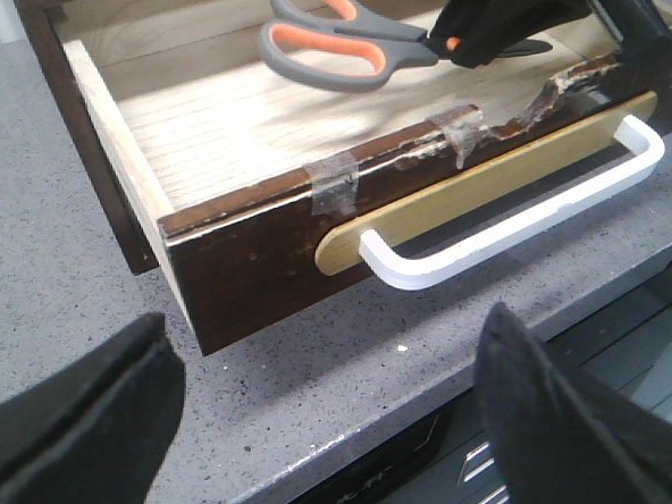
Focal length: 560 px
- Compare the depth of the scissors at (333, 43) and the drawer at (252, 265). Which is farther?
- The scissors
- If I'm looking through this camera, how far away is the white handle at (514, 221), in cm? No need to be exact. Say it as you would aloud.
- Twenty-four centimetres
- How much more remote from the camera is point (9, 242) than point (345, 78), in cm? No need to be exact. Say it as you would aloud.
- Seventeen centimetres
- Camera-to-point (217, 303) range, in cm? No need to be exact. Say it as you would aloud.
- Twenty-two centimetres
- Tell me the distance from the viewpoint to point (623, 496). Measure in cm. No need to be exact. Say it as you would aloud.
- Seven centimetres
